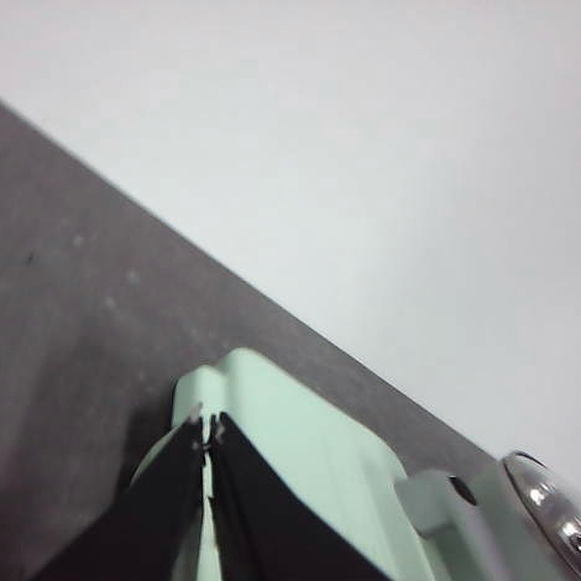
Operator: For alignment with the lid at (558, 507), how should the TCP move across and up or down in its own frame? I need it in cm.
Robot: The gripper should go 22.3 centimetres right and 18.2 centimetres down.
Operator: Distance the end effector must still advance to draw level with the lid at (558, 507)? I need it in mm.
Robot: Estimated 186 millimetres.
